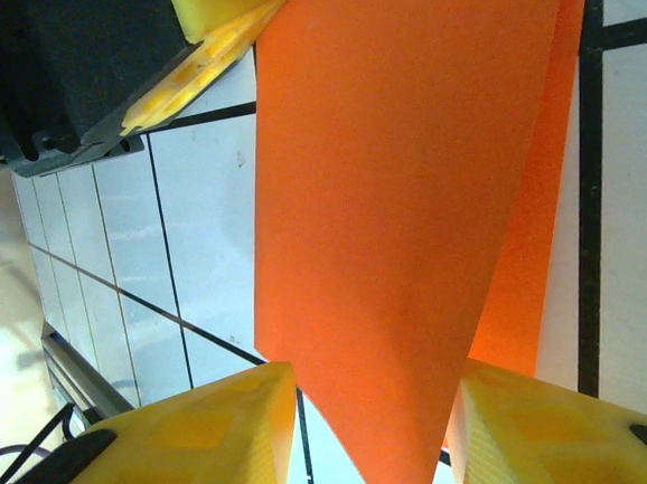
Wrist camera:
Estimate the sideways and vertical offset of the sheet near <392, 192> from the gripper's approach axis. Go 0.7 cm to the right and 2.8 cm up.
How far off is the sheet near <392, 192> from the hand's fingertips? Close to 4.6 cm.
